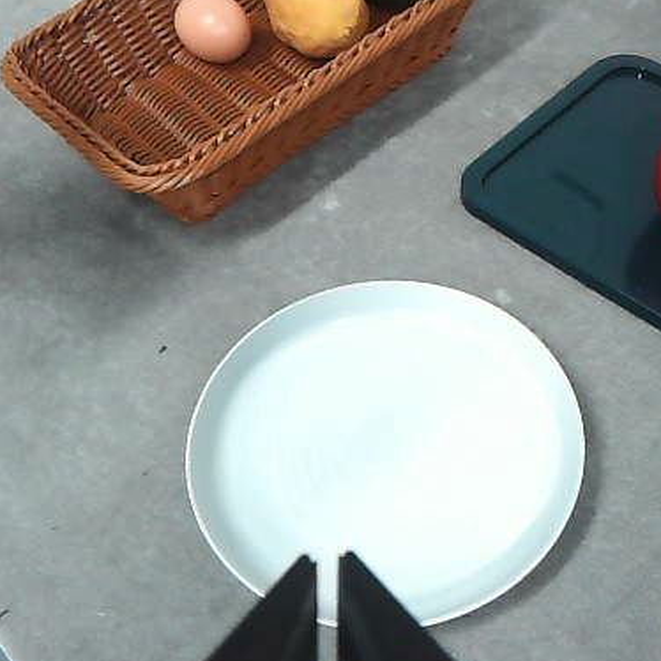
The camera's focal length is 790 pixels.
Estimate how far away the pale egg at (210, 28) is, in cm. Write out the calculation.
Actual size ≈ 4.5 cm
Endpoints: (188, 50), (237, 2)
Size in pixels = √((237 - 188)² + (50 - 2)²) = 69 px
Depth = focal length · actual size / size in pixels = 790 · 4.5 / 69 = 51.5 cm
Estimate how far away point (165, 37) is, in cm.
56.5
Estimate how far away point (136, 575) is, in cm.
37.4
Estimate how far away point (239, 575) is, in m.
0.348
